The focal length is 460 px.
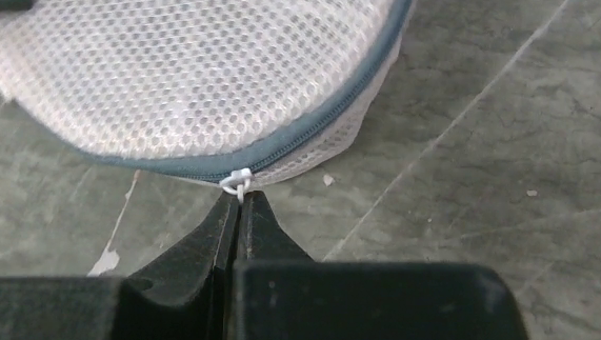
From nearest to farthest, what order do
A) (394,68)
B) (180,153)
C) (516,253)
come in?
(180,153)
(516,253)
(394,68)

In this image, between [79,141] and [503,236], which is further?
[503,236]

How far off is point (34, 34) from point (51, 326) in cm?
16.0

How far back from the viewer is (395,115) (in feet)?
0.817

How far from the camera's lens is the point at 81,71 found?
150 millimetres

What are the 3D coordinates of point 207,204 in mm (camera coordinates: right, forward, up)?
(-55, 268, -20)

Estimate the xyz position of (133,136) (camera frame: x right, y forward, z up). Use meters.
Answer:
(-0.052, 0.138, 0.010)

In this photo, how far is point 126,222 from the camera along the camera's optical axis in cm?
28.0

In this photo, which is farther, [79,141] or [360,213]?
[360,213]

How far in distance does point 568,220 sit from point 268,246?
0.594 ft

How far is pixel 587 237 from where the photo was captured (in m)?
0.217

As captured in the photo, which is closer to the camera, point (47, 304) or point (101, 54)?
point (47, 304)

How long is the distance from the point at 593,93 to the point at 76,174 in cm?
30.2

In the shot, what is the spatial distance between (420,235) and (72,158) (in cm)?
22.8

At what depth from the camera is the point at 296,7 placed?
0.147 m

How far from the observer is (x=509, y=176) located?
230mm

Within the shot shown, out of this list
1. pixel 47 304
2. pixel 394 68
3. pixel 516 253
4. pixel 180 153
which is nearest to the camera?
pixel 47 304

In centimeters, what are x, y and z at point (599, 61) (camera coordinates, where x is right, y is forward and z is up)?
(14.4, 22.8, 5.3)

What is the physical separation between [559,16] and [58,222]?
31.8 cm

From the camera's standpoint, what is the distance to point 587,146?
22.3 cm

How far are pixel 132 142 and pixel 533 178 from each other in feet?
0.610

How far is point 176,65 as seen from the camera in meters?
0.148

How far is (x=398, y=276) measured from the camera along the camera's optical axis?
0.114ft
